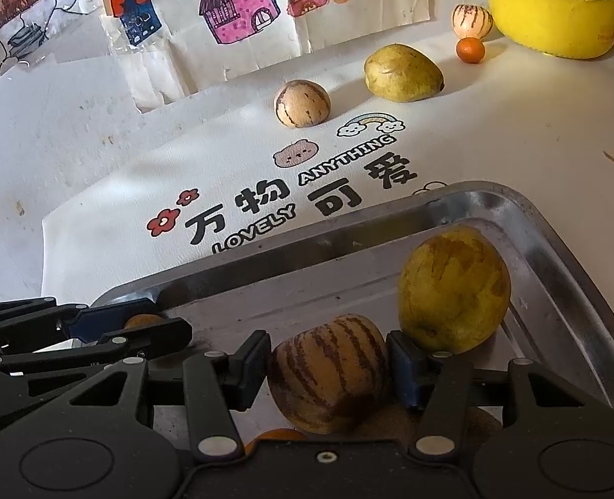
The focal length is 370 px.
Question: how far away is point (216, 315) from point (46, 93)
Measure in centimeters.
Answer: 31.0

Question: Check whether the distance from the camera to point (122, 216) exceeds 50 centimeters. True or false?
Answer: False

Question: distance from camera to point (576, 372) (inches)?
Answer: 5.5

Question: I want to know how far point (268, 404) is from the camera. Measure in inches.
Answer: 6.8

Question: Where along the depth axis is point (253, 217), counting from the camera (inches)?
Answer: 10.7

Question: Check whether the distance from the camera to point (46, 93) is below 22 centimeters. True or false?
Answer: False

